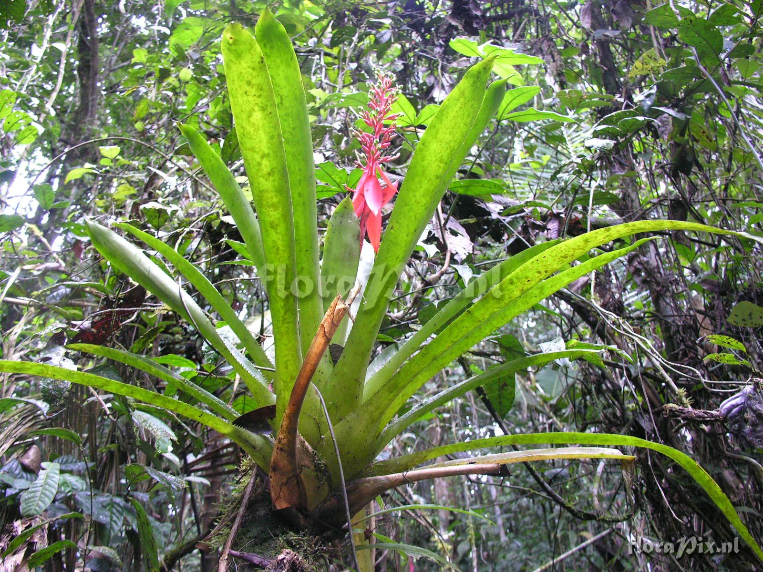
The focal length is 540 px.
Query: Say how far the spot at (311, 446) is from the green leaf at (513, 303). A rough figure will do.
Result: Approximately 30 cm.
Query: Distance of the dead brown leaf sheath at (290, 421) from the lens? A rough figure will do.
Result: Approximately 57 cm.
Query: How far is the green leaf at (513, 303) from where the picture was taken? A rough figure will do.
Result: Approximately 66 cm.
